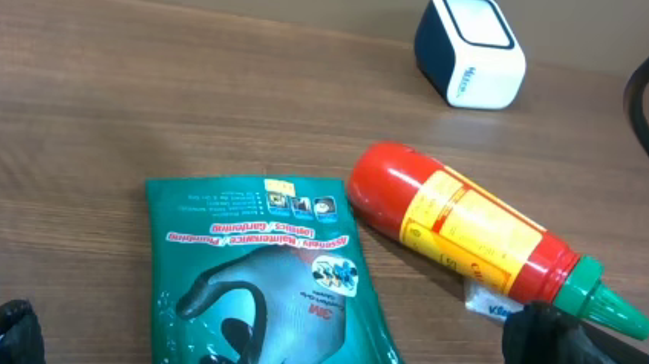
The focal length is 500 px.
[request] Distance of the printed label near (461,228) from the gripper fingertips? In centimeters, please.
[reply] 22.9
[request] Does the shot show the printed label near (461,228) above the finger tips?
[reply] yes
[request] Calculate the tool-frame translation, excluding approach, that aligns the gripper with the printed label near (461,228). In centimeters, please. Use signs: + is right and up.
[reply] [+10.7, -10.0]
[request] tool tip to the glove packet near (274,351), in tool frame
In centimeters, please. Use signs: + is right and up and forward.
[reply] [-0.4, -12.4, +10.6]
